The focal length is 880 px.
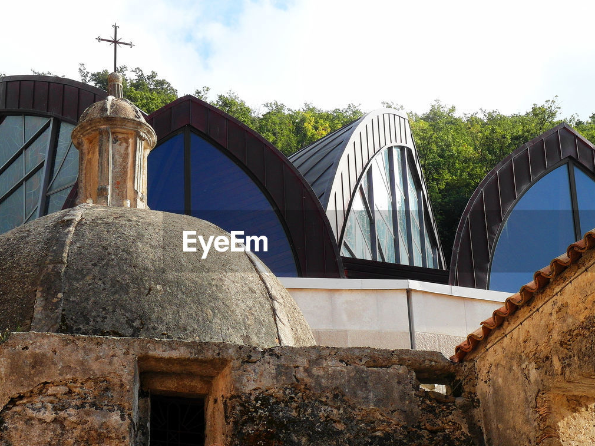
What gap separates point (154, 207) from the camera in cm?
1522

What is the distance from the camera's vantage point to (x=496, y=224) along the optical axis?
57.8 ft

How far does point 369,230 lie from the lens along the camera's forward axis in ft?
61.8

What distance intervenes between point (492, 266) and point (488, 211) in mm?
1207

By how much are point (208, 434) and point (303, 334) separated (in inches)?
67.8

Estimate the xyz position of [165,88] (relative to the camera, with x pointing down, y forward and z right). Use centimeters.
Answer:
(-502, 3269, -491)

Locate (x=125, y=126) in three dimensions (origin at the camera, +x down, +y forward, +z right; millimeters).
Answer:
(-1098, 9956, -1952)

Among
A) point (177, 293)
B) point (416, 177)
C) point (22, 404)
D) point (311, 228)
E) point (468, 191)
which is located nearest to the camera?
point (22, 404)

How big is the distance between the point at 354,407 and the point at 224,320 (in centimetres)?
132

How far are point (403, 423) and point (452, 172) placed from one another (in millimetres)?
22478

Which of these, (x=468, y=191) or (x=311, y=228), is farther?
(x=468, y=191)

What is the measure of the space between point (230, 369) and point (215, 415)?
40cm

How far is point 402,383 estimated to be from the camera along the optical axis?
7053 mm

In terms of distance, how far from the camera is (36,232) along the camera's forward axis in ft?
25.7

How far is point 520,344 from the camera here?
6.64 meters

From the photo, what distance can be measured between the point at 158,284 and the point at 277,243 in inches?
334

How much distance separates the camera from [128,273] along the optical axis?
24.0 ft

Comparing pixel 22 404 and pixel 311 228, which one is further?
pixel 311 228

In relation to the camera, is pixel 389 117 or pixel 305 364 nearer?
pixel 305 364

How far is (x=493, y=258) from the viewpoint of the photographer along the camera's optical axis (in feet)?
56.6

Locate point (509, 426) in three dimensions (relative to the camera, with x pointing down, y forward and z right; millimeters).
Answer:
(1529, 6613, 1593)

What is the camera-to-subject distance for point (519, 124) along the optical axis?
30.7m

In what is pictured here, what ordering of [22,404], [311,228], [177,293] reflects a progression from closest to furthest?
[22,404] → [177,293] → [311,228]
